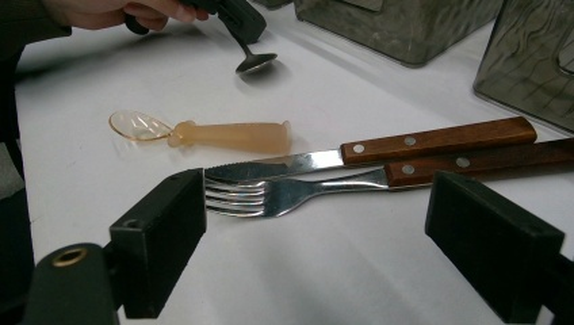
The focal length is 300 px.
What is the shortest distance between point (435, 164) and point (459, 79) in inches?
3.55

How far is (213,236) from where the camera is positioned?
0.15 meters

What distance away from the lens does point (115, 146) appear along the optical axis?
0.21 metres

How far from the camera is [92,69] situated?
30.1 centimetres

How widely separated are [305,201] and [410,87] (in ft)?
0.38

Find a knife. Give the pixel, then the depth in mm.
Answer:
[379, 155], 157 mm

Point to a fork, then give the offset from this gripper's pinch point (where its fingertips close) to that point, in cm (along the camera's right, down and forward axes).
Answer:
(271,194), offset (-1.7, 1.1, 4.7)

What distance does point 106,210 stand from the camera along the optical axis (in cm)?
17.3

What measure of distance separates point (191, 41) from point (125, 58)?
7.2 centimetres

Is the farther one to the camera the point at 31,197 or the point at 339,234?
the point at 31,197

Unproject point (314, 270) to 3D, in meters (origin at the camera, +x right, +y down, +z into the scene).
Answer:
(0.012, 0.048, 0.131)

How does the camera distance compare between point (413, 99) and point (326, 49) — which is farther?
point (326, 49)

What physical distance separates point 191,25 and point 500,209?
1.156 feet

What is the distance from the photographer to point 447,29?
206mm

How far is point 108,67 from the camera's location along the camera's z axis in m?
0.30

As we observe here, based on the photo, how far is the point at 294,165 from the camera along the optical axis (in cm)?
16.9

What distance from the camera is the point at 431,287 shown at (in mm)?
119

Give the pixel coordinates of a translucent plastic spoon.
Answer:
[205,133]

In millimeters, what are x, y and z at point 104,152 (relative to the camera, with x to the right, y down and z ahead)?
(-130, -7, 210)

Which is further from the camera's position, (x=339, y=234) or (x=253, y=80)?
(x=253, y=80)
